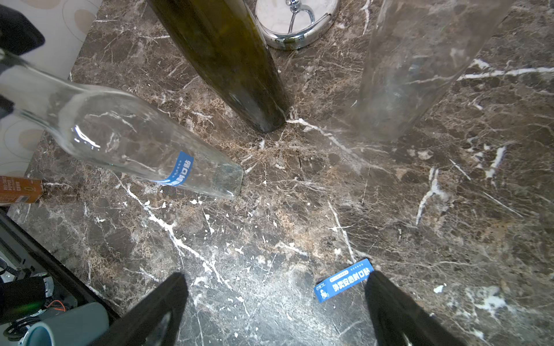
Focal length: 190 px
The surface at (134, 201) lies at roughly 36.6 cm from the camera.
The direct distance between the surface at (261, 227) and the surface at (134, 201) works out to 25.8 cm.
From the viewpoint of this photo, the surface at (261, 227) is 28.9 cm away.
Comparing the surface at (319, 60) and the surface at (288, 318), the more distant object is the surface at (319, 60).
Ranking the surface at (350, 268) and the surface at (236, 30) by depth, the farther comes out as the surface at (350, 268).
From where the picture was taken, the surface at (265, 334) is about 26.3 cm away.
